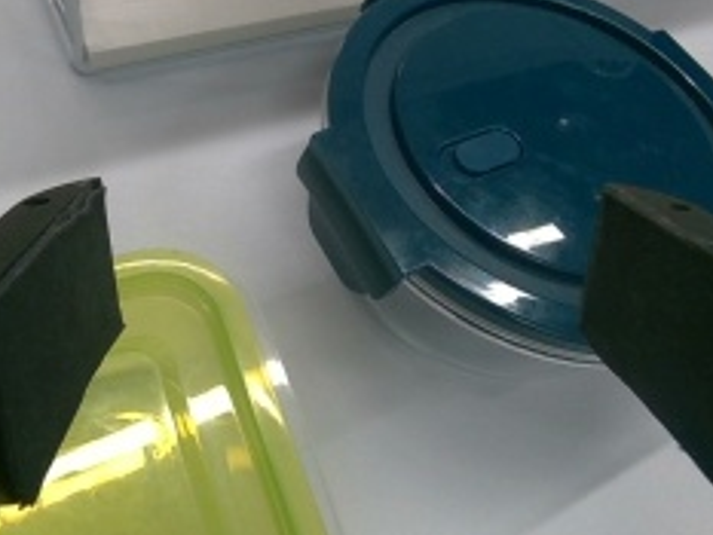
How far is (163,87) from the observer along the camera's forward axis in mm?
270

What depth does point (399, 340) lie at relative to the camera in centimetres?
23.8

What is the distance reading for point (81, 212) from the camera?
0.304ft

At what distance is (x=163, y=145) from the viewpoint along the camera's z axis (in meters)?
0.255

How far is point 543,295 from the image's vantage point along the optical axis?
18.1 centimetres

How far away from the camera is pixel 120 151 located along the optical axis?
0.249m

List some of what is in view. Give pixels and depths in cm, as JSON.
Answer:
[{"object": "dark blue clip lid", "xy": [546, 172], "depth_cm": 19.9}, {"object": "yellow-green rectangular container", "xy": [133, 481], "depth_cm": 18.4}]

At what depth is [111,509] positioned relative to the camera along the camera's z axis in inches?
7.12

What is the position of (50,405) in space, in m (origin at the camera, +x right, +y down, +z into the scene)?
(-0.040, 0.018, 0.084)

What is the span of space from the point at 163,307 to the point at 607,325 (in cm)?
11.3

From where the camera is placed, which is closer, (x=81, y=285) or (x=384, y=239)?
(x=81, y=285)

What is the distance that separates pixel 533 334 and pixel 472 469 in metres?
0.065

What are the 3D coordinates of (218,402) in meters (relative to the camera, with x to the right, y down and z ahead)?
(-0.035, 0.034, 0.168)

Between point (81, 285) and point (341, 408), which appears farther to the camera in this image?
point (341, 408)

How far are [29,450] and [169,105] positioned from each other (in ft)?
0.692

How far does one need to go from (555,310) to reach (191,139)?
0.155 metres

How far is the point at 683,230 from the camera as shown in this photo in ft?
0.301

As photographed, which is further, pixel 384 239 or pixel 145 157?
pixel 145 157
